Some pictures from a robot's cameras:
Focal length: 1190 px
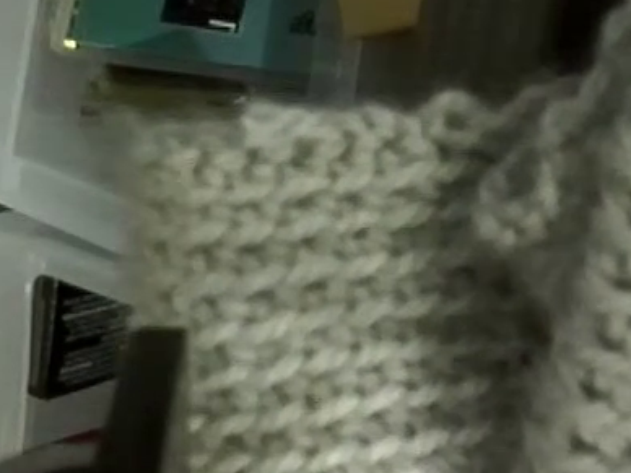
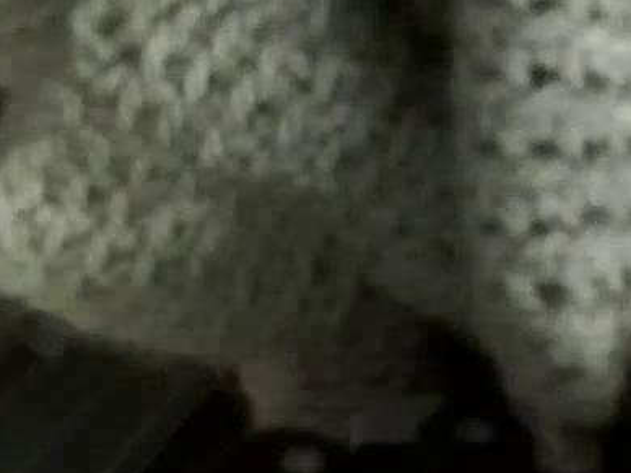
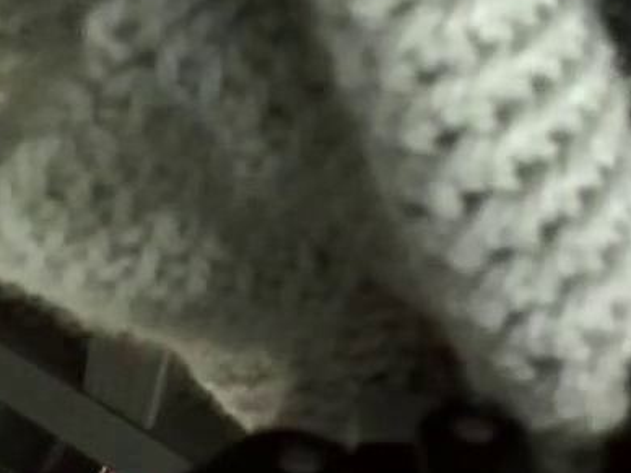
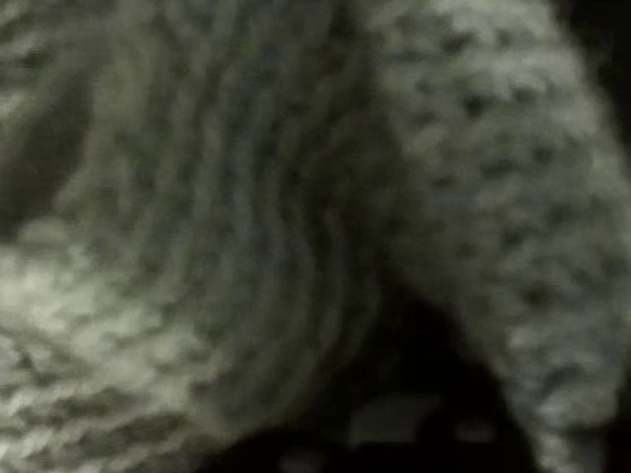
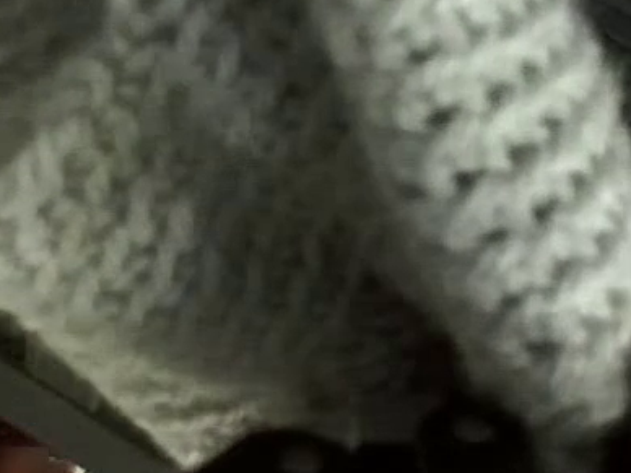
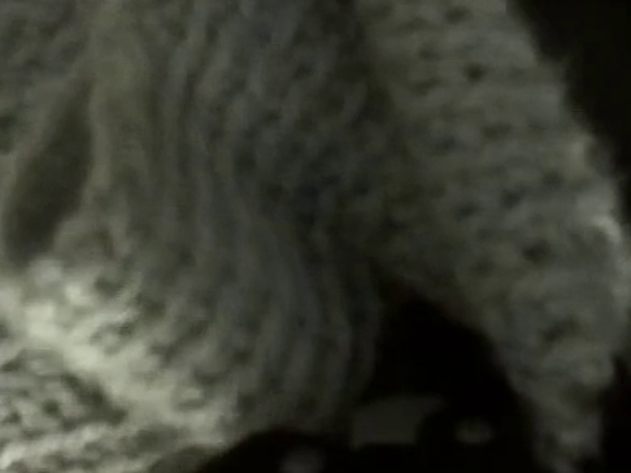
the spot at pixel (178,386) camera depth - 139 millimeters
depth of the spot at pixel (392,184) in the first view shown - 154 millimeters
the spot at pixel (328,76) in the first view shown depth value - 411 millimeters
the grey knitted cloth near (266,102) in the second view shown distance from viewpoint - 124 millimeters
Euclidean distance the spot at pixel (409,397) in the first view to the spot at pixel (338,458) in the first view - 13 millimeters
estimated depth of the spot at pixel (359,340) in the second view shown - 139 millimeters
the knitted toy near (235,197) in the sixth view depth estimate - 140 millimeters
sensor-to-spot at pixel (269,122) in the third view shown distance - 139 millimeters
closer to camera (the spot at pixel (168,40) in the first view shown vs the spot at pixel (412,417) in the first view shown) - the spot at pixel (412,417) in the first view shown
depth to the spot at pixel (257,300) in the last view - 139 millimeters
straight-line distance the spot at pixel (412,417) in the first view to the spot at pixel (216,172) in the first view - 42 millimeters
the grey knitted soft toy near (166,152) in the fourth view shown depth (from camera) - 140 millimeters
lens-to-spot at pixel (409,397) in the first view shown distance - 159 millimeters
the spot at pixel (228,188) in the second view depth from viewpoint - 128 millimeters
